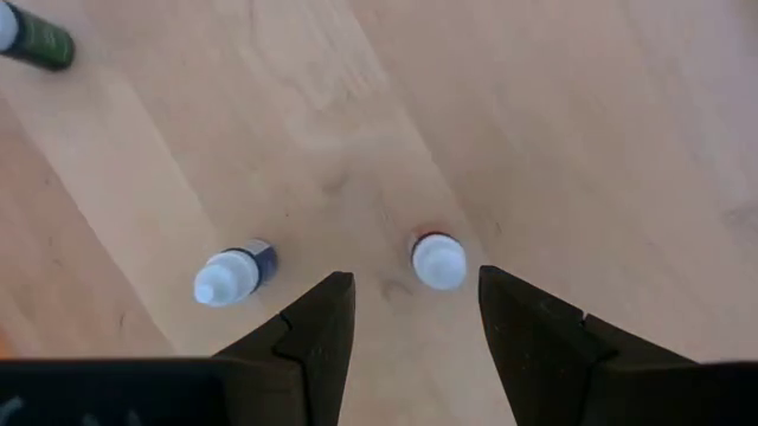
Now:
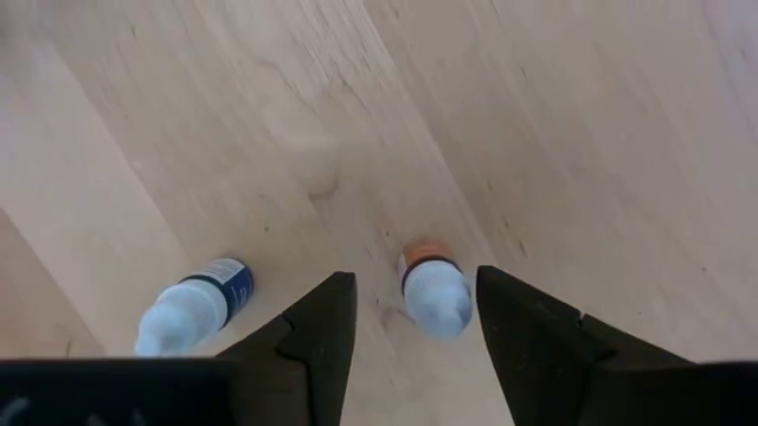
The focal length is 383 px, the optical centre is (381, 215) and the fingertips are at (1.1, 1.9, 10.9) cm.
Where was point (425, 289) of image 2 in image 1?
[430, 254]
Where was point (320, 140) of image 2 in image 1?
[331, 142]
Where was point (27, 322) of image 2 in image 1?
[90, 296]
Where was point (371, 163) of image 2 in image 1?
[372, 161]
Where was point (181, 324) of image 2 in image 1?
[228, 281]
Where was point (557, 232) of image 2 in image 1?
[529, 217]
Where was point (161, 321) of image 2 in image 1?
[213, 277]
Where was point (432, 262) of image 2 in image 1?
[435, 235]
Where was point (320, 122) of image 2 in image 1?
[331, 127]
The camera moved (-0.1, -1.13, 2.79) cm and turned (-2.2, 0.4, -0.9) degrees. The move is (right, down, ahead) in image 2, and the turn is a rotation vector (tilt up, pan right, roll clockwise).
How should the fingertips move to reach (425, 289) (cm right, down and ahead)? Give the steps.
Same point in image 1: (430, 254)
Lens distortion: small
With the camera's turn undone = (430, 254) rotated by (2.2, -0.4, 0.9) degrees = (427, 240)
Disparity in y = 240 − 289 = -49 px
Pixels from centre = 240 − 215 = 25 px
Depth = (focal length × move down − pixels from centre × move ahead) / disparity = (383 × (-1.13) − 25 × 2.79) / (-49) = (-432.79 − 69.75) / (-49) = -502.54 / (-49) = 10.3 cm
Right of the camera = (x − centre x) × depth / focal length = (425 − 381) × 10.3 / 383 = 1.2 cm
Down from the camera = (y − centre y) × depth / focal length = (289 − 215) × 10.3 / 383 = 2.0 cm
From the fingertips = (right, down, depth) − fingertips = (1.2, 2.0, 10.3) − (1.1, 1.9, 10.9) = (0.1, 0.1, -0.6) cm
Would closing now pinch that exact spot? yes
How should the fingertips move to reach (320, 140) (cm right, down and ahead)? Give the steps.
Same point in image 1: (331, 142)
Lens distortion: small
With the camera's turn undone = (331, 142) rotated by (2.2, -0.4, 0.9) degrees = (329, 126)
Disparity in y = 126 − 140 = -14 px
Pixels from centre = 126 − 215 = -89 px
Depth = (focal length × move down − pixels from centre × move ahead) / disparity = (383 × (-1.13) − (-89) × 2.79) / (-14) = (-432.79 − (-248.31)) / (-14) = -184.48 / (-14) = 13.2 cm
Right of the camera = (x − centre x) × depth / focal length = (320 − 381) × 13.2 / 383 = -2.1 cm
Down from the camera = (y − centre y) × depth / focal length = (140 − 215) × 13.2 / 383 = -2.6 cm
From the fingertips = (right, down, depth) − fingertips = (-2.1, -2.6, 13.2) − (1.1, 1.9, 10.9) = (-3.2, -4.5, 2.3) cm
Would closing now pinch that exact spot? no
